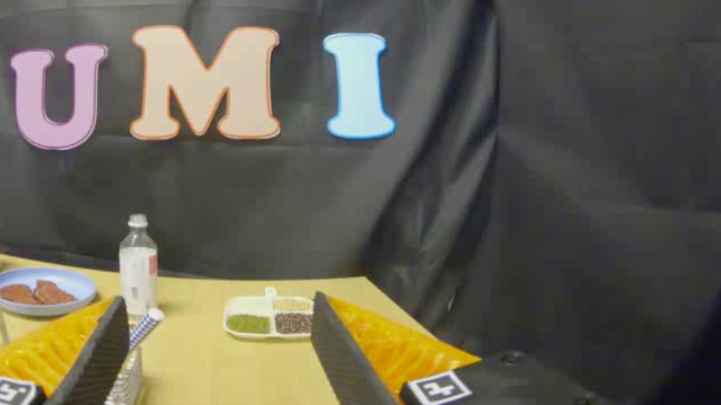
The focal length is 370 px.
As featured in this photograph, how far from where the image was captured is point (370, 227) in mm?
918

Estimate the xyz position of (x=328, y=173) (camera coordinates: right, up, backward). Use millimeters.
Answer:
(-77, 83, -911)

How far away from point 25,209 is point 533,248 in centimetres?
132.1

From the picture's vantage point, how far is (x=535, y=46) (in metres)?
0.849

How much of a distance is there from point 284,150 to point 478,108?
1.787 feet

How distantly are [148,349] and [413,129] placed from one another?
0.799m

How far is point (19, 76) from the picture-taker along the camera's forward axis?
1.964 ft

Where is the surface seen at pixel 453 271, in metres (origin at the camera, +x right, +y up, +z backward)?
(0.267, -0.218, -0.996)

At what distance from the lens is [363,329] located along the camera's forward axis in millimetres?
125

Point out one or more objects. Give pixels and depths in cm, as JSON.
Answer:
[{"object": "basket", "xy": [125, 396], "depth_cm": 26.0}, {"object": "spoon", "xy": [146, 324], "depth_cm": 23.2}]

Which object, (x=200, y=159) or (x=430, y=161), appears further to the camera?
(x=430, y=161)

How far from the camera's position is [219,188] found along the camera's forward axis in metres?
0.849

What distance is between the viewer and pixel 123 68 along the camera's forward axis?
711 mm

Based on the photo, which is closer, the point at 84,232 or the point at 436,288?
the point at 84,232

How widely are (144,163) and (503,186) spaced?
936 millimetres

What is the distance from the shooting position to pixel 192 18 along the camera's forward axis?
752 millimetres

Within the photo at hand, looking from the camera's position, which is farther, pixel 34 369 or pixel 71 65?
pixel 71 65

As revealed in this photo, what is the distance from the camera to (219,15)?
2.539 ft
